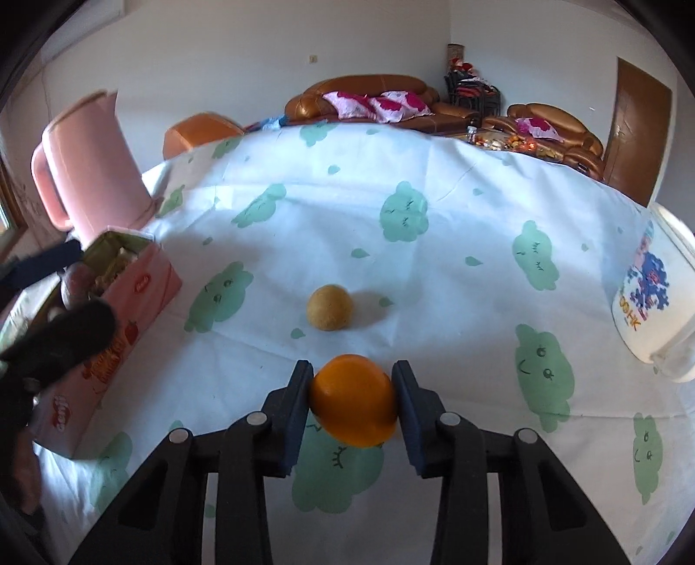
Seen from the camera, does the small brown-yellow fruit at pixel x=329, y=307 have to move closer or farther to get over to the orange at pixel x=351, y=393?
closer

Is the small brown-yellow fruit at pixel x=329, y=307 more than 10 millimetres in width? Return a boolean.
true

If the small brown-yellow fruit at pixel x=329, y=307 were slid to the orange at pixel x=351, y=393, which way would it move in the image, down or up?
down

